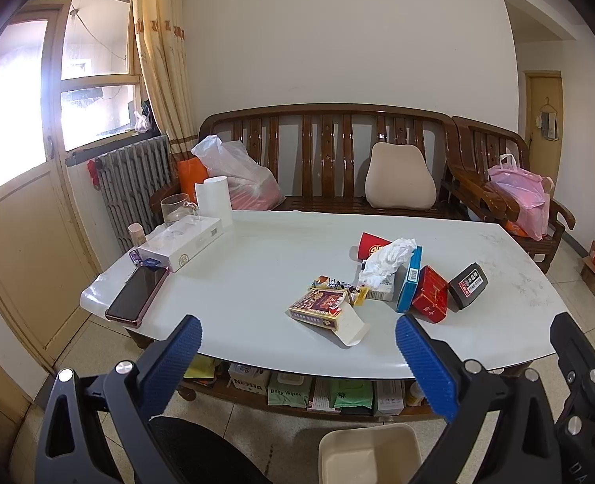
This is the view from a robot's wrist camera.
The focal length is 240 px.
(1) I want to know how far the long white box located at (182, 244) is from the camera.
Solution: 47.4 cm
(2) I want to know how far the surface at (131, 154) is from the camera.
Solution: 96.2 cm
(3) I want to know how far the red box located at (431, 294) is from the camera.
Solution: 30.9 cm
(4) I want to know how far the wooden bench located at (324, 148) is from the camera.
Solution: 136.6 cm
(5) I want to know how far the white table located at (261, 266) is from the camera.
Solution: 46.6 cm
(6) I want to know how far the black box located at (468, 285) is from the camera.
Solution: 31.8 cm
